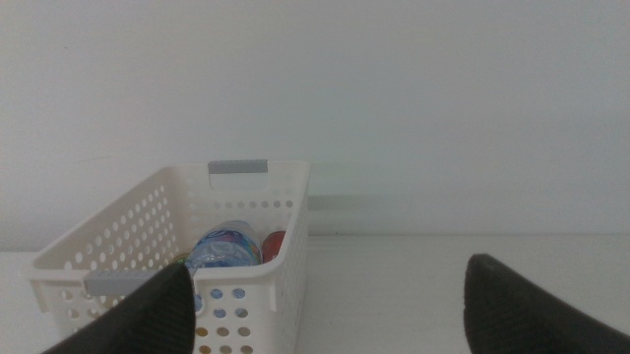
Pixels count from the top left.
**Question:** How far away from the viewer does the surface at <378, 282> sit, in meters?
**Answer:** 0.537 meters

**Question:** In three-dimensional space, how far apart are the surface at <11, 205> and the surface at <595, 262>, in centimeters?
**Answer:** 83.0 centimeters

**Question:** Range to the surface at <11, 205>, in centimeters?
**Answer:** 69.2 centimeters

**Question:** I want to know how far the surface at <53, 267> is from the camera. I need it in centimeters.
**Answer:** 33.3 centimeters

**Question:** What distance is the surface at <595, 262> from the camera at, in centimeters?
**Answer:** 54.8 centimeters

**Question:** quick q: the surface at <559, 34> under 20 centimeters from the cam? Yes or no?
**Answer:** no

